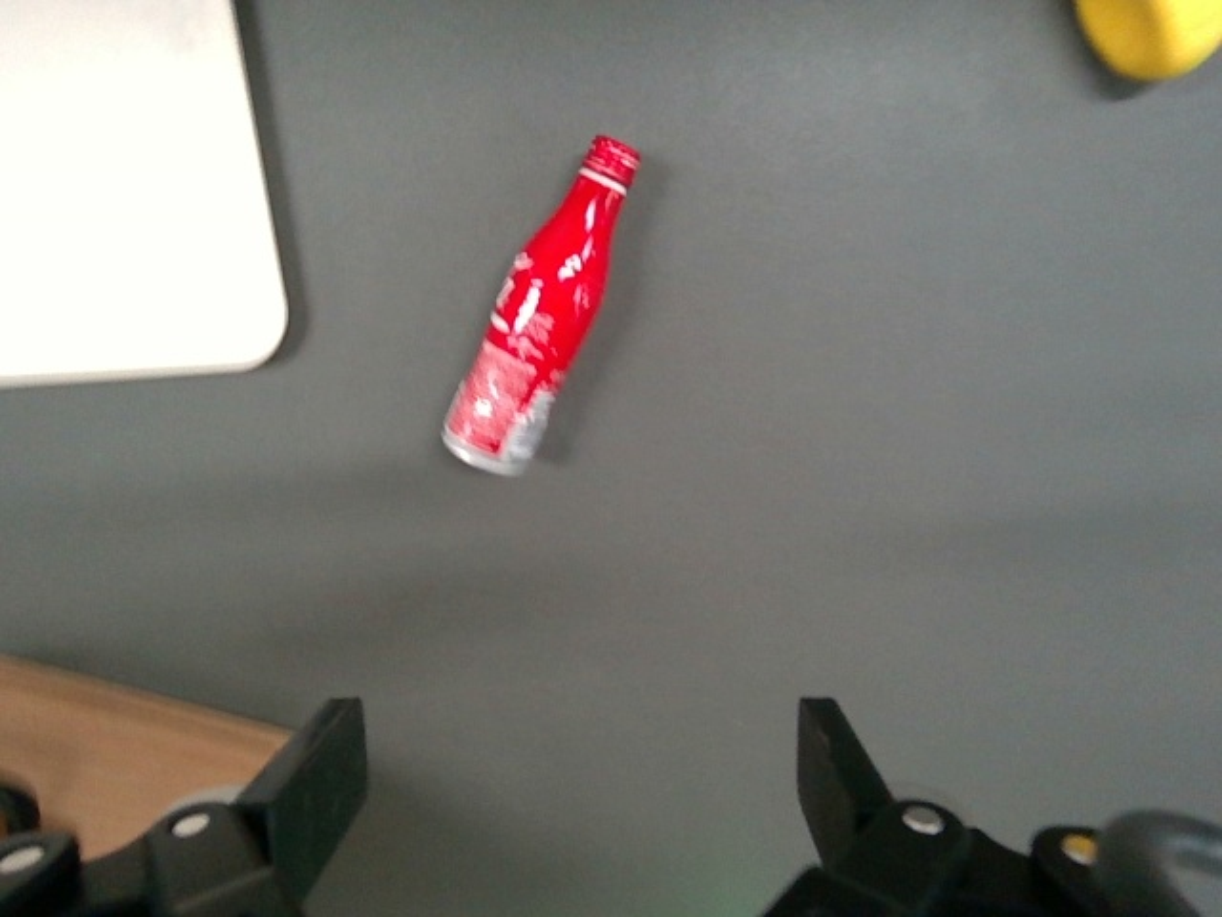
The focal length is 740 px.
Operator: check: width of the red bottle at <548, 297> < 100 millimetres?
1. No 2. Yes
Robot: 2
